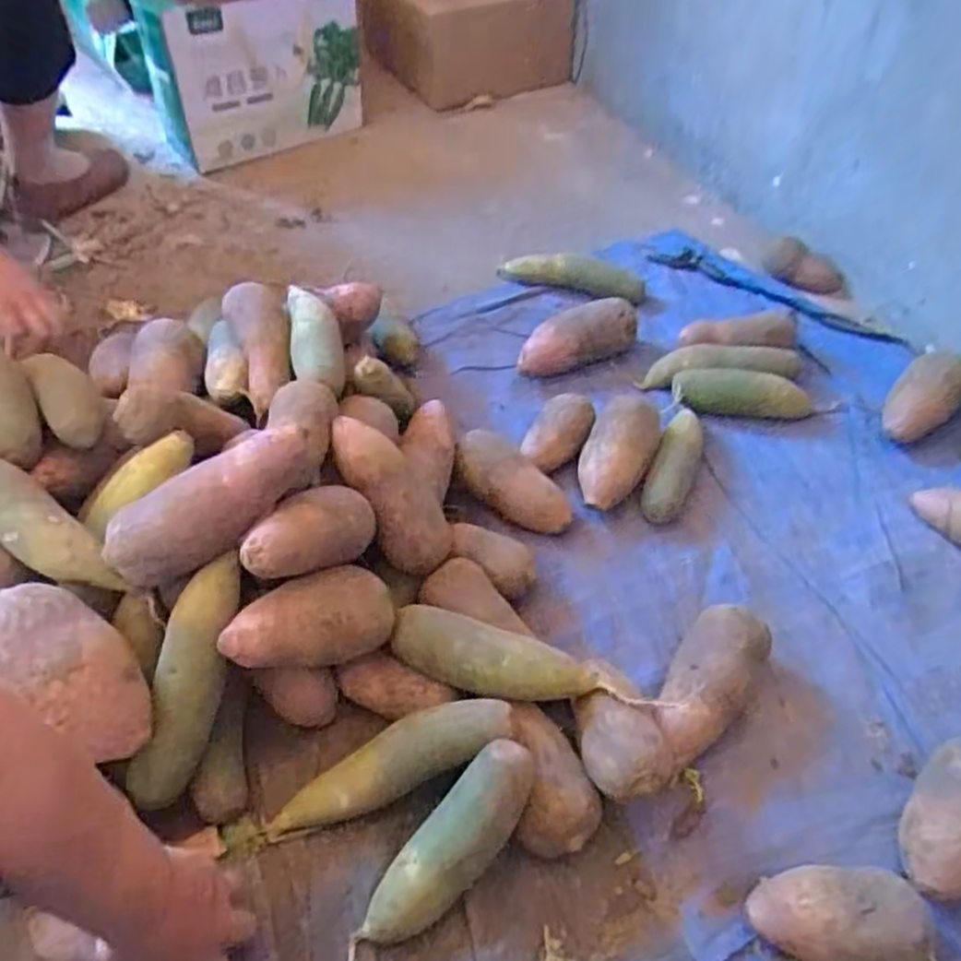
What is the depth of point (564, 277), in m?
1.12
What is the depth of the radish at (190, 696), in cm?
59.9
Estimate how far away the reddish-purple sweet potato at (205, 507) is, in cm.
60.7
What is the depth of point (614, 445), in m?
0.84
